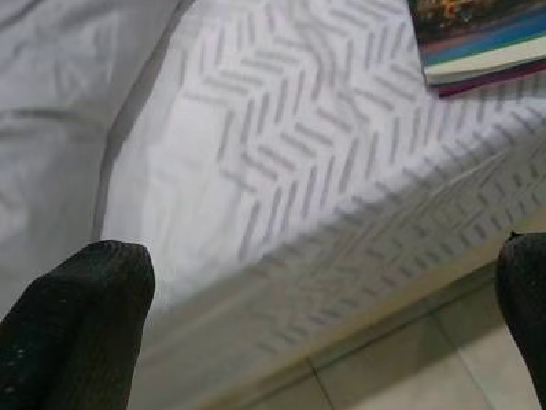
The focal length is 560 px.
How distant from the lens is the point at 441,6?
0.42 metres

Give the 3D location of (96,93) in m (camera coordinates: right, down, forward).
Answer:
(-0.114, -0.072, 0.364)

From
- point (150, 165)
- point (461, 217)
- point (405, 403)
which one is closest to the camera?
point (150, 165)

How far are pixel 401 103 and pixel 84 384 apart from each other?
1.177 feet

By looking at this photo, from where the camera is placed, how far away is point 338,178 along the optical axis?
1.259ft

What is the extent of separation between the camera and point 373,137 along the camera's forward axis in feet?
1.28

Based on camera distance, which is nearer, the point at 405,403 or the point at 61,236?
the point at 61,236

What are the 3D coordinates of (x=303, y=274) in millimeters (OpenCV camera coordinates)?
(24, 52, 415)

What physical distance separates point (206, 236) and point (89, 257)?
0.925ft

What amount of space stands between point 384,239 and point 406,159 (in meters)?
0.07

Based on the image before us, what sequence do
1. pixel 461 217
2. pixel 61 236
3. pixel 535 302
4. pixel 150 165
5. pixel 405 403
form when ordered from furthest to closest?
pixel 405 403, pixel 461 217, pixel 150 165, pixel 61 236, pixel 535 302

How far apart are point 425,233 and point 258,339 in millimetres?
166

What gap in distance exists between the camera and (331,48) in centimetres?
41.7

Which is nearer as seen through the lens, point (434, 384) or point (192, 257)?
point (192, 257)

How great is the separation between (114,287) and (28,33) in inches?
13.27

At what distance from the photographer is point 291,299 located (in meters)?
0.44

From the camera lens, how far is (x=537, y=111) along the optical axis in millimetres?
392

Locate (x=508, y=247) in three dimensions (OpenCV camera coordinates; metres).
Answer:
(0.042, 0.008, 0.098)

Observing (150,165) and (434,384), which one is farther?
(434,384)

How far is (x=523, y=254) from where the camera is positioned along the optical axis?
0.09m

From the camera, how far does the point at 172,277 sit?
0.37 m

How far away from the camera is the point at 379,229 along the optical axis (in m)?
0.41

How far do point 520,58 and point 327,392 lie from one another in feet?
1.77
